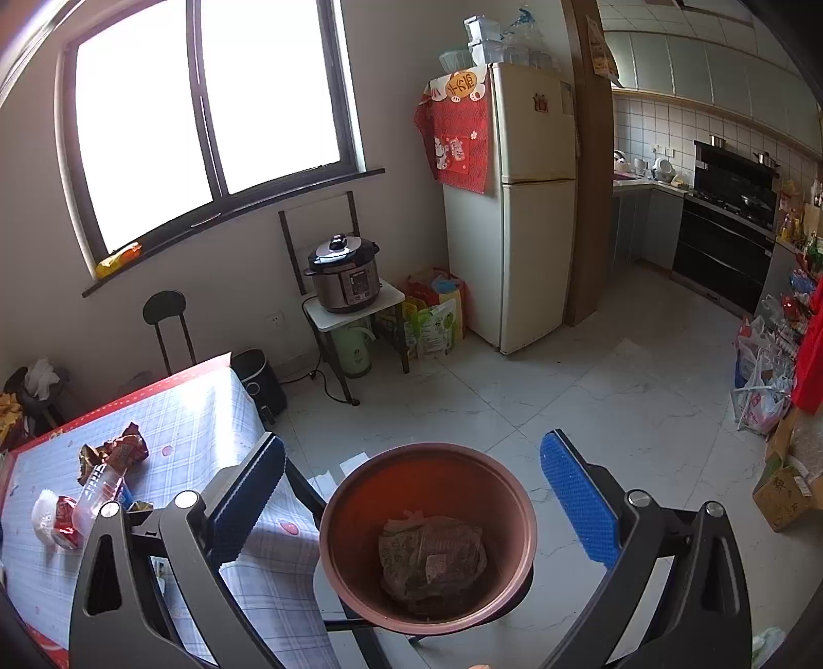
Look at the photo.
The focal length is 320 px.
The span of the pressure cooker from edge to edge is 29.1 cm.
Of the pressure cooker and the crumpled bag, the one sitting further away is the pressure cooker.
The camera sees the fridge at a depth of 115.3 cm.
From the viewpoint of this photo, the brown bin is 47.3 cm away.
